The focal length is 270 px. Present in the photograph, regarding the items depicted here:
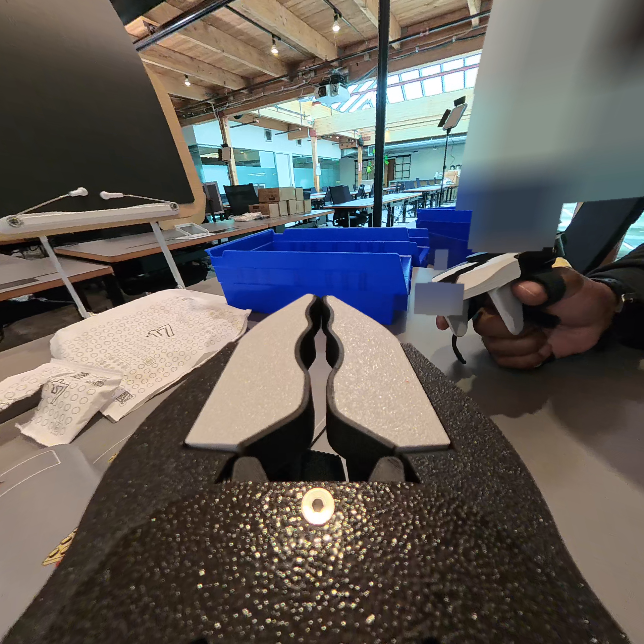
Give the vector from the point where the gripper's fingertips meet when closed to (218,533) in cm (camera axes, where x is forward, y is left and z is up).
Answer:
(-9.7, 1.7, -4.7)

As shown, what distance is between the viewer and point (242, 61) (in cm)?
487.7

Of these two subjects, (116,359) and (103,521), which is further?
(116,359)

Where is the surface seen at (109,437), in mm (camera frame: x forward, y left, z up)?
(225, 177, -96)

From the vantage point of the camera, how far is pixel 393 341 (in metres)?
0.095

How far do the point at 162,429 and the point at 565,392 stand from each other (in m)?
0.314

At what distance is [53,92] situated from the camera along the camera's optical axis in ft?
1.153

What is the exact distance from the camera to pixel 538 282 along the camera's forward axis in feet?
0.651

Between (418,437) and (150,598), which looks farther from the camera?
(418,437)

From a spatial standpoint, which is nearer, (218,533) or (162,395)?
(218,533)

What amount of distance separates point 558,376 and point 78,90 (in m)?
0.683

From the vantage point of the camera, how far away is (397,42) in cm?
438.5

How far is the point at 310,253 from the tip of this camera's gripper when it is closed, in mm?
221

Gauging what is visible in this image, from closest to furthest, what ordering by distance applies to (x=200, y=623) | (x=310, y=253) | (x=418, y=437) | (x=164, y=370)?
1. (x=200, y=623)
2. (x=418, y=437)
3. (x=164, y=370)
4. (x=310, y=253)

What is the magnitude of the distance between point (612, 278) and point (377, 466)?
35.0 cm

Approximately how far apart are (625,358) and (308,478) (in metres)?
0.346

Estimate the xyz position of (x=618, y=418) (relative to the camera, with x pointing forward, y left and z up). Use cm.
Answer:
(21.4, -23.4, -7.7)

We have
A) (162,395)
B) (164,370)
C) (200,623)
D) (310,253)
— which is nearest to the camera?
(200,623)

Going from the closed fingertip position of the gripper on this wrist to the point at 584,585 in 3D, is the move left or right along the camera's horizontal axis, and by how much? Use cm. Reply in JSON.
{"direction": "right", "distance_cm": 4.3}

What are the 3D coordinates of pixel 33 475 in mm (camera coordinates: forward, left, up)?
(156, 167, -89)

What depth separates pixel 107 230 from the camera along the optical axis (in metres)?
1.997

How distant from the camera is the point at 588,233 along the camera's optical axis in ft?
2.661

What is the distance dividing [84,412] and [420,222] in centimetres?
93.4

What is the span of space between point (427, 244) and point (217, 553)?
2.860 feet

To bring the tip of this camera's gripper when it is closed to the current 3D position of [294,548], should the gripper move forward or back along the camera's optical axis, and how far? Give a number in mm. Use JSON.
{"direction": "back", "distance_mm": 99}

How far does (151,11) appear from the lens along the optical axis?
12.173 feet

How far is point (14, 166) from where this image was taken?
1.060 feet
